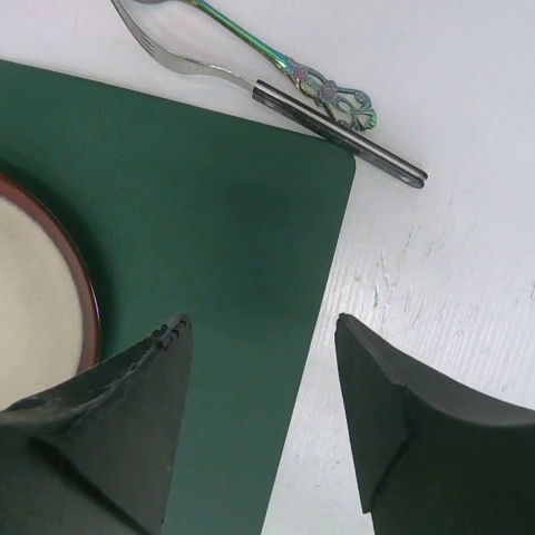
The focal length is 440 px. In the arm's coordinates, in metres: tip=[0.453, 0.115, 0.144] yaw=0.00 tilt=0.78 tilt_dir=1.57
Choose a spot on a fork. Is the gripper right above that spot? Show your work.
Fork: at (264, 94)
Where the gripper would land: (265, 277)
Error right in the image ≈ -0.001 m
Error up in the image ≈ 0.108 m
Image right, in the arm's axes = (cos(yaw), sin(yaw)) = (cos(0.00), sin(0.00)) = (1.000, 0.000)
Image up, in the arm's axes = (-sin(yaw), cos(yaw)) = (0.000, 1.000)
Move = error right * image right + error up * image up = -0.001 * (1.000, 0.000) + 0.108 * (0.000, 1.000) = (-0.001, 0.108) m
Goal = tip + move = (0.453, 0.115) + (-0.001, 0.108) = (0.452, 0.223) m
Distance to move = sqrt((-0.001)^2 + 0.108^2) = 0.108 m
Lined up (within 0.02 m)? 0.108 >= 0.02, so no
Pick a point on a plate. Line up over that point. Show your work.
Plate: at (5, 328)
Where the gripper would land: (265, 277)
Error right in the image ≈ -0.161 m
Error up in the image ≈ -0.031 m
Image right, in the arm's axes = (cos(yaw), sin(yaw)) = (cos(0.00), sin(0.00)) = (1.000, 0.000)
Image up, in the arm's axes = (-sin(yaw), cos(yaw)) = (0.000, 1.000)
Move = error right * image right + error up * image up = -0.161 * (1.000, 0.000) + (-0.031) * (0.000, 1.000) = (-0.161, -0.031) m
Goal = tip + move = (0.453, 0.115) + (-0.161, -0.031) = (0.292, 0.084) m
Distance to move = sqrt((-0.161)^2 + (-0.031)^2) = 0.164 m
Lined up before moving (within 0.02 m)? 0.164 >= 0.02, so no
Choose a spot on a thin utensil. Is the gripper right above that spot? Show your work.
Thin utensil: at (349, 106)
Where the gripper would land: (265, 277)
Error right in the image ≈ 0.050 m
Error up in the image ≈ 0.104 m
Image right, in the arm's axes = (cos(yaw), sin(yaw)) = (cos(0.00), sin(0.00)) = (1.000, 0.000)
Image up, in the arm's axes = (-sin(yaw), cos(yaw)) = (0.000, 1.000)
Move = error right * image right + error up * image up = 0.050 * (1.000, 0.000) + 0.104 * (0.000, 1.000) = (0.050, 0.104) m
Goal = tip + move = (0.453, 0.115) + (0.050, 0.104) = (0.503, 0.219) m
Distance to move = sqrt(0.050^2 + 0.104^2) = 0.115 m
Lined up (within 0.02 m)? 0.115 >= 0.02, so no
